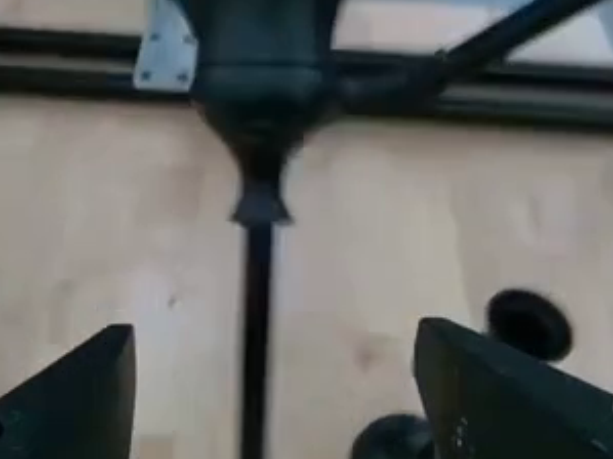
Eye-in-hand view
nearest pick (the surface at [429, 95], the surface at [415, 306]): The surface at [415, 306].
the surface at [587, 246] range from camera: 52 cm.
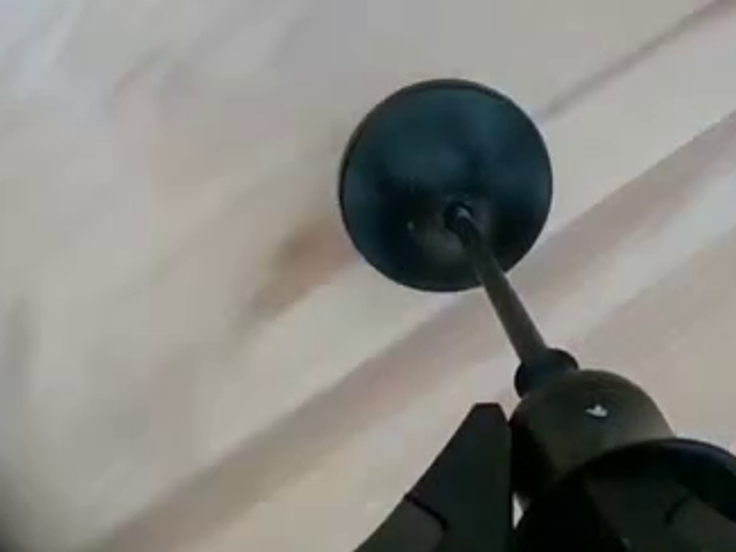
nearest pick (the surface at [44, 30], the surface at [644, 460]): The surface at [644, 460].
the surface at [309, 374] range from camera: 30 cm.
